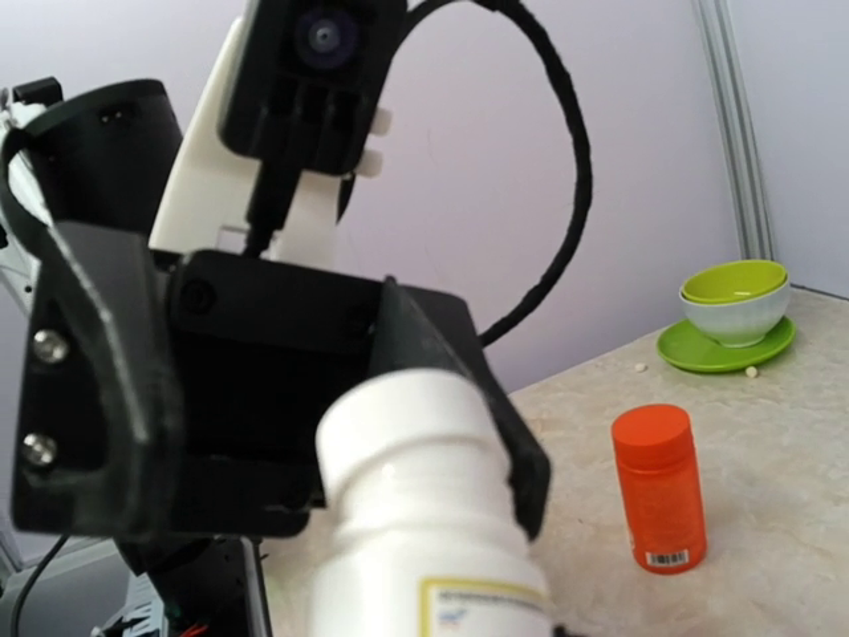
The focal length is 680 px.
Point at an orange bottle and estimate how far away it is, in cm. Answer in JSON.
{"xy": [653, 437], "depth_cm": 40.3}
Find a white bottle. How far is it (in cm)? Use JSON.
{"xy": [429, 563], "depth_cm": 7.8}
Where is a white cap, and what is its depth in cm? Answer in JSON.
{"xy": [407, 408], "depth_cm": 9.6}
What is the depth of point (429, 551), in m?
0.079
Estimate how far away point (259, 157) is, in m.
0.152
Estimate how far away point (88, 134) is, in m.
0.203
